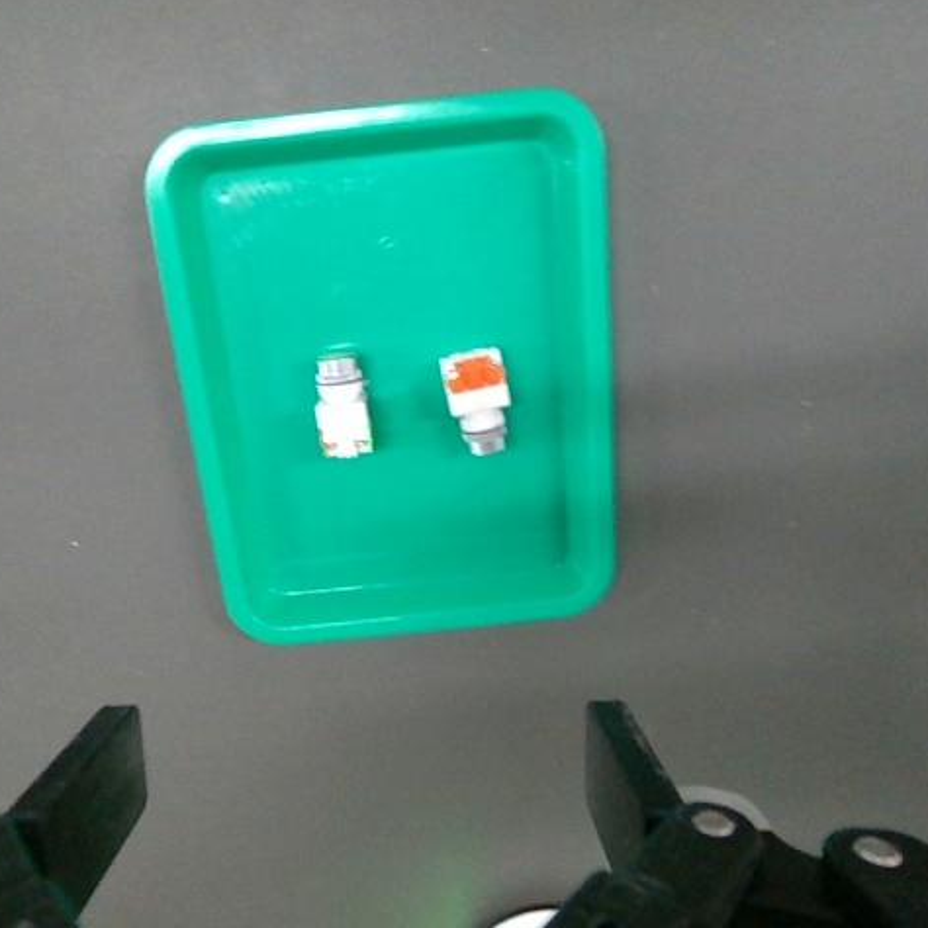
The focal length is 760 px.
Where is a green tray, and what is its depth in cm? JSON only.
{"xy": [406, 233], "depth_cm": 46.7}
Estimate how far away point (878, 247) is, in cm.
47.7
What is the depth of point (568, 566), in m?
0.529
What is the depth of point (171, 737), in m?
0.575
